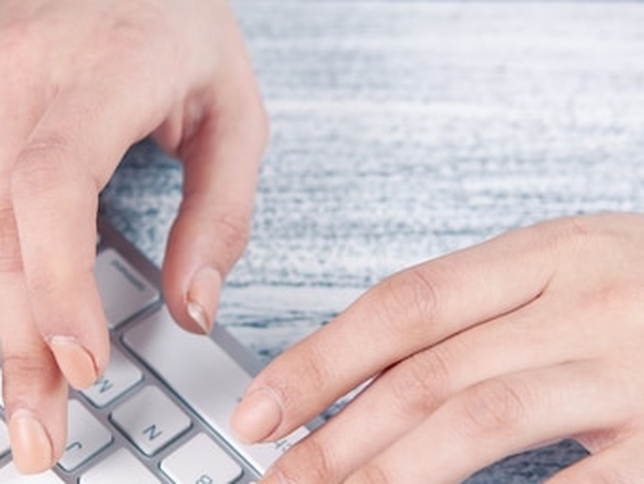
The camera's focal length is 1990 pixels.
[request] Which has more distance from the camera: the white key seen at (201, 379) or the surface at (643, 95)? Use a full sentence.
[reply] Between the surface at (643, 95) and the white key seen at (201, 379), the greater distance from the camera belongs to the surface at (643, 95).
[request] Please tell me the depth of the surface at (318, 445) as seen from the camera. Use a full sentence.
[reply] From the viewpoint of this photo, the surface at (318, 445) is 49.3 cm away.
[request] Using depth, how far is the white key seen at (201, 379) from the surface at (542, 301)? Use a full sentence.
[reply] distance from the white key seen at (201, 379) to the surface at (542, 301) is roughly 9.1 cm
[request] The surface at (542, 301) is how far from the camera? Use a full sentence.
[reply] The camera is separated from the surface at (542, 301) by 51.6 cm.
